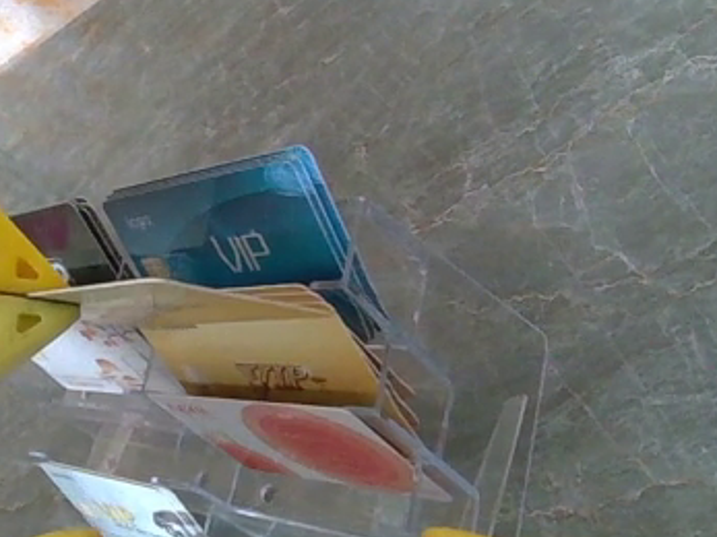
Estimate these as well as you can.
Taking depth into account, the spot at pixel column 356, row 426 and the spot at pixel column 7, row 352 are 88 mm apart.
The spot at pixel column 662, row 219 sits 259 mm from the camera.
Between the spot at pixel column 131, row 5 and the spot at pixel column 7, row 352, the lens is nearest to the spot at pixel column 7, row 352.
From the viewpoint of this photo, the spot at pixel column 356, row 426 is 209 mm away.
